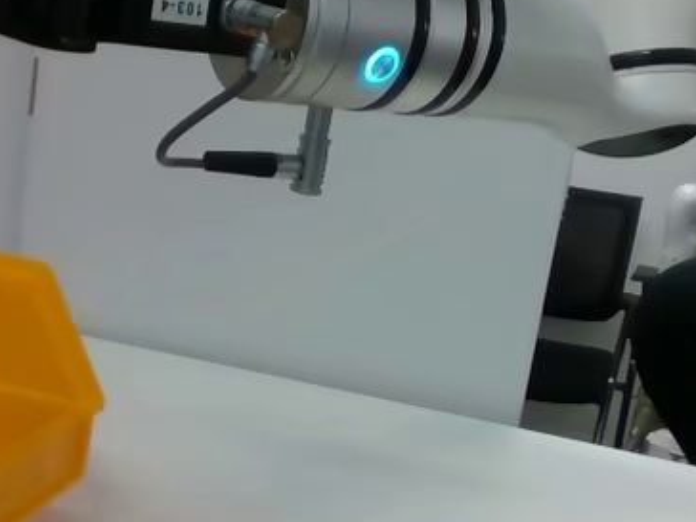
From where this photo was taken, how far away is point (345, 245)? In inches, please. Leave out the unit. 33.4
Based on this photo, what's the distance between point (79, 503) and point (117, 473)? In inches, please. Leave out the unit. 1.9
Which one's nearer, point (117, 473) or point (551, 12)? point (551, 12)
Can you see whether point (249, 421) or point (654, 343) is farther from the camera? point (654, 343)
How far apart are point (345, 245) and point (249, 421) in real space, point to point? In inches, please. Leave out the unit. 6.5
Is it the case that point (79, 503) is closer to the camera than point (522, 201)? yes
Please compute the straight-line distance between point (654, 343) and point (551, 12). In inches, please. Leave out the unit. 34.2
